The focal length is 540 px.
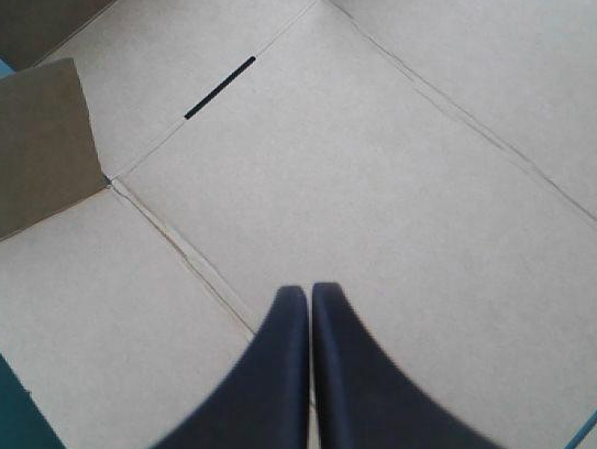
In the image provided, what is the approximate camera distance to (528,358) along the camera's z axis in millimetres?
287

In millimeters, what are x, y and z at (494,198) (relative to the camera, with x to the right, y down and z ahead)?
(111, -15, 310)

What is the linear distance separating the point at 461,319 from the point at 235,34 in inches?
9.01

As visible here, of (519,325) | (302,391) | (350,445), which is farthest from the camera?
(519,325)

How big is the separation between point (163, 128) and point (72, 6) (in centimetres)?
10.9

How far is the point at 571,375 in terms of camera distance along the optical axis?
0.927ft

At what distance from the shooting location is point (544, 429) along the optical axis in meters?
0.278

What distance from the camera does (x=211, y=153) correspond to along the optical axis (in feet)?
1.112

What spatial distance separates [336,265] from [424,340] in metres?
0.061

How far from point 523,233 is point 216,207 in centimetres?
17.7

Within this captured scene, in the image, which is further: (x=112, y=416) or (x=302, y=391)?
(x=112, y=416)

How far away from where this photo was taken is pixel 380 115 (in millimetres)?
331

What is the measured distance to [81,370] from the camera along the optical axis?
0.315 m

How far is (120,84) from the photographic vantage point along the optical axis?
0.360 meters

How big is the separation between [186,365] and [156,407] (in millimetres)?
26

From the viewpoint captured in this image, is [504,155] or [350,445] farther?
[504,155]

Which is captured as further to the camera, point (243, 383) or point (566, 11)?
point (566, 11)

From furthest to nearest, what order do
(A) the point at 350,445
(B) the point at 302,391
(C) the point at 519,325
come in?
(C) the point at 519,325, (B) the point at 302,391, (A) the point at 350,445

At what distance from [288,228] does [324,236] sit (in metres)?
0.022

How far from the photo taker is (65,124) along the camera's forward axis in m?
0.346

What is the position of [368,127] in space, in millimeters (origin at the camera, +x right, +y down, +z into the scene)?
(43, -60, 330)

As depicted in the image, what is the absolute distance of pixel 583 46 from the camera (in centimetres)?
32.6

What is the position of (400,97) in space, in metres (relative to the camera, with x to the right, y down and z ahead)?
(0.064, -0.079, 0.332)
